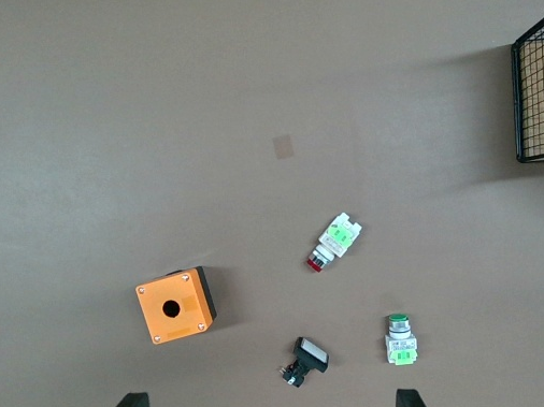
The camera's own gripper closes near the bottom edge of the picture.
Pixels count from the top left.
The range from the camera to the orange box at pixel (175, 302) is 520 mm.
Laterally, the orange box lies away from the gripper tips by 148 mm to the left.
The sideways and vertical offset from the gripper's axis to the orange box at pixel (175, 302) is 148 mm to the left and 43 mm down.
